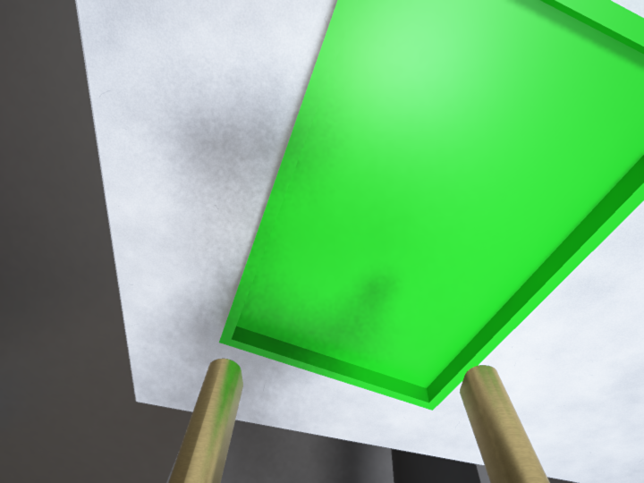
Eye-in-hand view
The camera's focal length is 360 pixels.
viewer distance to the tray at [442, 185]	18 centimetres
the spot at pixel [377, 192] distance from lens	19 centimetres
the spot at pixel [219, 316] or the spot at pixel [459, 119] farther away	the spot at pixel [219, 316]
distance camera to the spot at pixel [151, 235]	22 centimetres
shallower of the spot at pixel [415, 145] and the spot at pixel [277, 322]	the spot at pixel [415, 145]
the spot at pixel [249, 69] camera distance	16 centimetres
